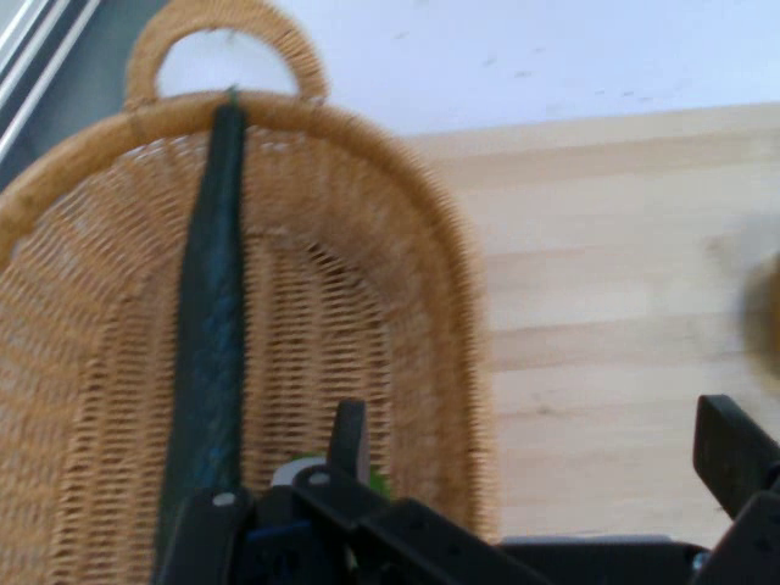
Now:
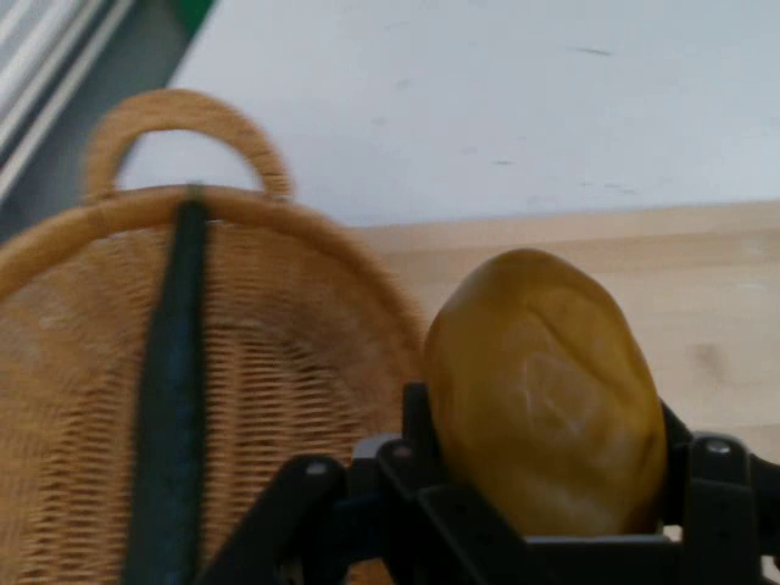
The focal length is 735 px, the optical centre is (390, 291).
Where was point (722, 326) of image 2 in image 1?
[726, 223]
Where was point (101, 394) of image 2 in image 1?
[136, 301]
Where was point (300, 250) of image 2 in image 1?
[326, 156]
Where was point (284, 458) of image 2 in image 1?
[319, 353]
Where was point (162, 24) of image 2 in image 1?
out of view
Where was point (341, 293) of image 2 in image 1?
[368, 196]
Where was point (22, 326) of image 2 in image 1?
[62, 234]
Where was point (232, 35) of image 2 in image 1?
out of view
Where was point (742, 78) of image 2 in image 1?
out of view
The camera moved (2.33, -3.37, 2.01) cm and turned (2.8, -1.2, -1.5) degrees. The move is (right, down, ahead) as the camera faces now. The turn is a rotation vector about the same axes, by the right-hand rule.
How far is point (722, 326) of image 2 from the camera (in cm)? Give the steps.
Same point in image 1: (726, 223)
Lens distortion: small
Corrected for the turn = (726, 223) rotated by (-2.8, 1.2, 1.5) degrees = (745, 268)
Parallax in y = 268 - 326 = -58 px
Pixels from centre = 268 - 291 = -23 px
Depth = (focal length · move down - pixels from centre · move ahead) / parallax = (735 · (-3.37) - (-23) · 2.01) / (-58) = (-2476.95 - (-46.23)) / (-58) = -2430.72 / (-58) = 41.9 cm
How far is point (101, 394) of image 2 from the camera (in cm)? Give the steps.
Same point in image 1: (136, 301)
Lens distortion: small
Corrected for the turn = (136, 301) rotated by (-2.8, 1.2, 1.5) degrees = (152, 330)
Parallax in y = 330 - 394 = -64 px
Pixels from centre = 330 - 291 = 39 px
Depth = (focal length · move down - pixels from centre · move ahead) / parallax = (735 · (-3.37) - 39 · 2.01) / (-64) = (-2476.95 - 78.39) / (-64) = -2555.34 / (-64) = 39.9 cm
